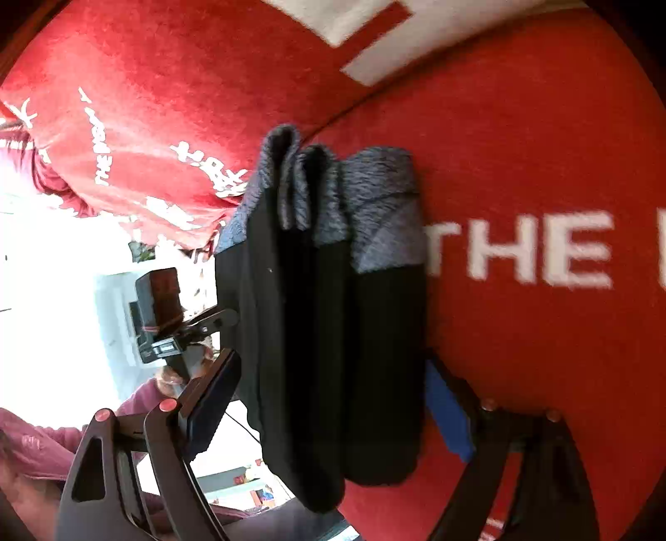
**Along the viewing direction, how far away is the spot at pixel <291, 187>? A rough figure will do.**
11 cm

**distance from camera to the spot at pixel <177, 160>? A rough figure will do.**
33 cm

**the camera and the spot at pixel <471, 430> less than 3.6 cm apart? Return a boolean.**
False

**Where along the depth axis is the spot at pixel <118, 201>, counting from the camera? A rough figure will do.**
51 cm

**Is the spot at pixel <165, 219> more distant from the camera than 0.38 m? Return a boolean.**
True

